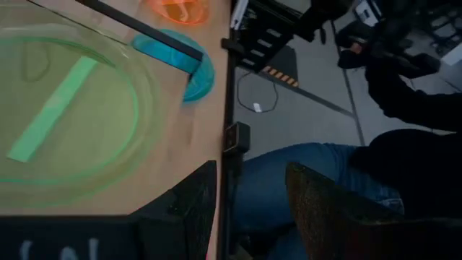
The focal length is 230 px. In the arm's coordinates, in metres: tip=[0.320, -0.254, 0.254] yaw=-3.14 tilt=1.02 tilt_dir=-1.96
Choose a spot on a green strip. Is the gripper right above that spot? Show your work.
Green strip: pixel (26, 144)
Going straight down, the gripper lands at: (173, 217)
Gap right in the picture: about -0.112 m
Gap up in the picture: about 0.037 m
Picture right, in the arm's axes = (cos(yaw), sin(yaw)) = (cos(-3.14), sin(-3.14)) = (-1.000, -0.002)
Picture up, in the arm's axes = (-sin(yaw), cos(yaw)) = (0.002, -1.000)
Move = gap right * picture right + gap up * picture up = -0.112 * (-1.000, -0.002) + 0.037 * (0.002, -1.000) = (0.112, -0.037) m
Target = tip + move = (0.320, -0.254) + (0.112, -0.037) = (0.432, -0.291) m
Length of the move = sqrt(0.112^2 + (-0.037)^2) = 0.118 m
Lined up (within 0.02 m)? 0.118 >= 0.02, so no
